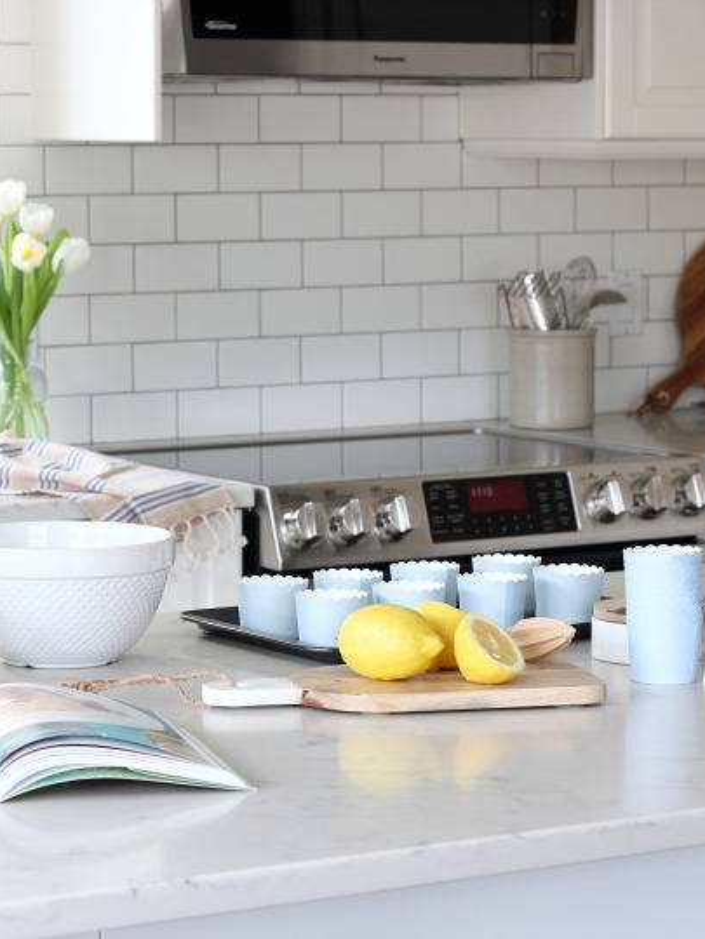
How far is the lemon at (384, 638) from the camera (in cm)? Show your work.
Opposite edges: (337, 643), (443, 643)
Actual span ≈ 9.9 cm
Apparent span = 443 - 337 = 106 px
Focal length ≈ 2010 px
Depth = focal length · actual span / apparent span = 2010 · 9.9 / 106 = 187.7 cm
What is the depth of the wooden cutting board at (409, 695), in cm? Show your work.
Opposite edges: (199, 695), (604, 682)
Actual span ≈ 37.2 cm
Apparent span = √((604 - 199)² + (695 - 682)²) = 405 px
Depth = focal length · actual span / apparent span = 2010 · 37.2 / 405 = 184.6 cm
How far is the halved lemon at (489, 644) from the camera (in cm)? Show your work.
Opposite edges: (453, 649), (520, 649)
Actual span ≈ 6.2 cm
Apparent span = 520 - 453 = 67 px
Depth = focal length · actual span / apparent span = 2010 · 6.2 / 67 = 186.0 cm
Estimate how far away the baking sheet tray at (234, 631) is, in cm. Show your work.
Opposite edges: (182, 613), (339, 654)
Actual span ≈ 17.4 cm
Apparent span = √((339 - 182)² + (654 - 613)²) = 162 px
Depth = focal length · actual span / apparent span = 2010 · 17.4 / 162 = 215.9 cm
